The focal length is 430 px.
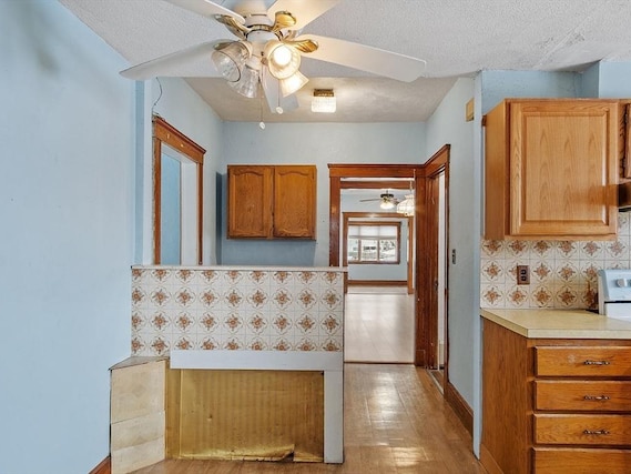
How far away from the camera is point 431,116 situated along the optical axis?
429cm

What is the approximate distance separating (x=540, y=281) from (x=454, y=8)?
1660 mm

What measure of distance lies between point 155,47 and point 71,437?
2071mm

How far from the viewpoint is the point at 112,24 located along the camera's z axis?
2.17 m

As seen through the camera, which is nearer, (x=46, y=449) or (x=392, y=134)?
(x=46, y=449)

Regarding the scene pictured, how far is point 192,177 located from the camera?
3.85m

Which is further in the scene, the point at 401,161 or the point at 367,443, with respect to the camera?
the point at 401,161

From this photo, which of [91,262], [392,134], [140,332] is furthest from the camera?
[392,134]

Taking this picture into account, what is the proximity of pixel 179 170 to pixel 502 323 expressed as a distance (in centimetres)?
292

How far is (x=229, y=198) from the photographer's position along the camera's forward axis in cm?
437

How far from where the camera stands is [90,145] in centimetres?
225

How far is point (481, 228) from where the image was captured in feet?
8.70

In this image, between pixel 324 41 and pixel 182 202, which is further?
pixel 182 202

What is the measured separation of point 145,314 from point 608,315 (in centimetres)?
270

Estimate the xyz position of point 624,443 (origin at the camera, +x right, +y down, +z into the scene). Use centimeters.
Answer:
(145, 96, 197)

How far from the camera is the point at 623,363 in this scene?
1977 millimetres

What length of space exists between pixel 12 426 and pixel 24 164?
1.03 metres

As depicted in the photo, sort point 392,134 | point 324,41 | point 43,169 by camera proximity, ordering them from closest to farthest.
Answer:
point 324,41, point 43,169, point 392,134

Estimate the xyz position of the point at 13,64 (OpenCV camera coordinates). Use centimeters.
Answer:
(-118, -67, 171)

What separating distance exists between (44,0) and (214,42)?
37.8 inches

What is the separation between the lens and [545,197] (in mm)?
2312

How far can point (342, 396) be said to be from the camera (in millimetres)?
2643

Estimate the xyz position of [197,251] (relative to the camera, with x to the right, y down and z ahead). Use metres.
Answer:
(-1.06, 0.13, 3.92)
